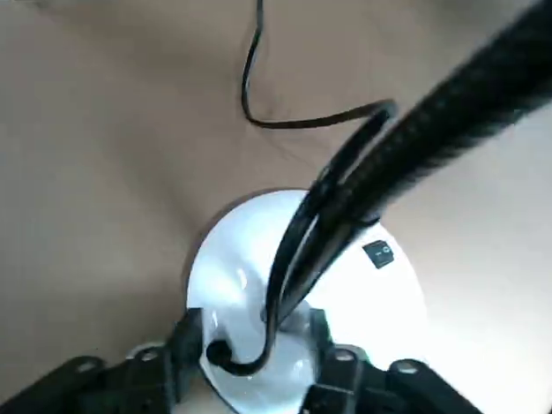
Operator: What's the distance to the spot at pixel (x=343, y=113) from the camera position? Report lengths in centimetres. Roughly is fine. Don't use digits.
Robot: Twenty-eight centimetres
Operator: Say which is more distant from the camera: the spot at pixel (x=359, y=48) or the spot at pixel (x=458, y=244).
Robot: The spot at pixel (x=359, y=48)
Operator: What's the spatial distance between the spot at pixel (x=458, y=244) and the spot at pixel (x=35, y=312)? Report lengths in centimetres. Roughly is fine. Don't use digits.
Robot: Twenty-six centimetres
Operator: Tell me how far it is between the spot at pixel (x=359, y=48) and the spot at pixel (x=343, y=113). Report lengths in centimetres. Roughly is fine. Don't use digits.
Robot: Nine centimetres
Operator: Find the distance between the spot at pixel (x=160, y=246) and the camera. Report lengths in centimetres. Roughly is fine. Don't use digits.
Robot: Twenty centimetres
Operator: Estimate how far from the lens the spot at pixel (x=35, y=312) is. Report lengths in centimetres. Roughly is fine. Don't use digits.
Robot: Seventeen centimetres
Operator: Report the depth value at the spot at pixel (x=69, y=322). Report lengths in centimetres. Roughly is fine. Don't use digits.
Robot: Seventeen centimetres
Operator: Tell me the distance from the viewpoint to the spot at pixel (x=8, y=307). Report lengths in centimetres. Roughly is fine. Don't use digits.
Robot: Sixteen centimetres
